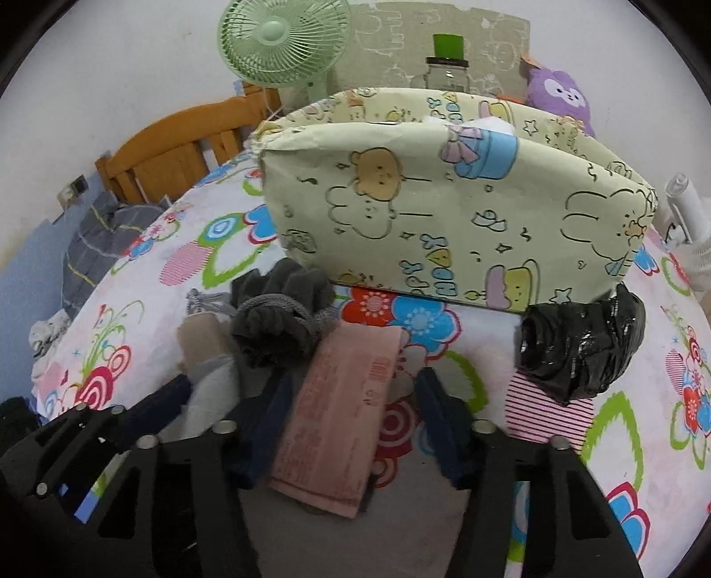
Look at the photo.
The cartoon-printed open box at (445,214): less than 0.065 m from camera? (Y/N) N
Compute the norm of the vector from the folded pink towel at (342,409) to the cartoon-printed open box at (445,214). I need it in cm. approx 9.2 cm
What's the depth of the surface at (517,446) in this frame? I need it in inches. The camera is 2.6 in from the surface at (517,446).
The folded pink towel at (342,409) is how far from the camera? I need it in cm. Approximately 11.0 cm.
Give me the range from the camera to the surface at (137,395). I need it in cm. I'd estimate 13.0 cm.
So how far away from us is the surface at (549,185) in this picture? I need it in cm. Its depth is about 7.7 cm.
